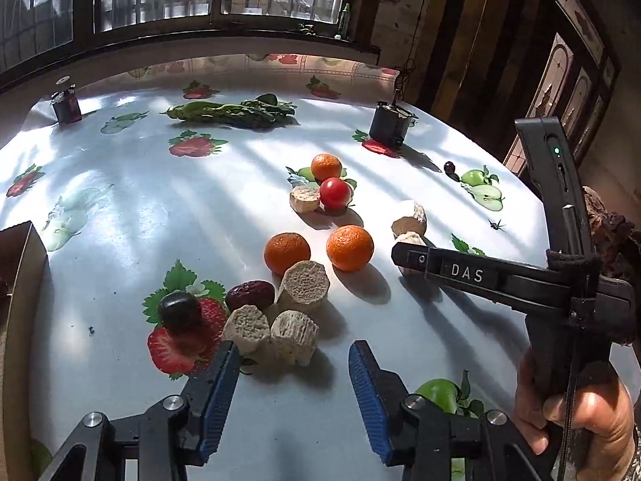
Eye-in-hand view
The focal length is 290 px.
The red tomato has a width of 2.9 centimetres.
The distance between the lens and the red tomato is 24.6 centimetres.
